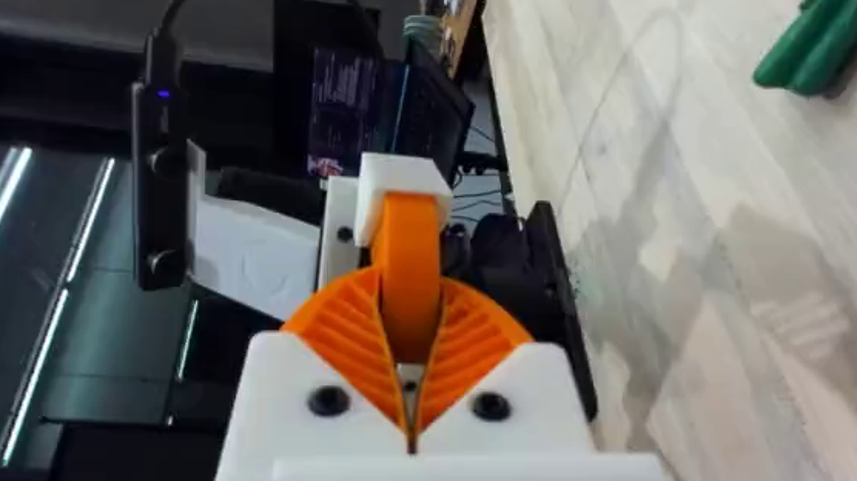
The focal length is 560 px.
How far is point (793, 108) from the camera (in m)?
0.246
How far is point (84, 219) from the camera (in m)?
3.036
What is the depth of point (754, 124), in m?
0.267
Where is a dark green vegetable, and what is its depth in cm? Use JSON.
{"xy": [822, 40], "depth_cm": 21.4}
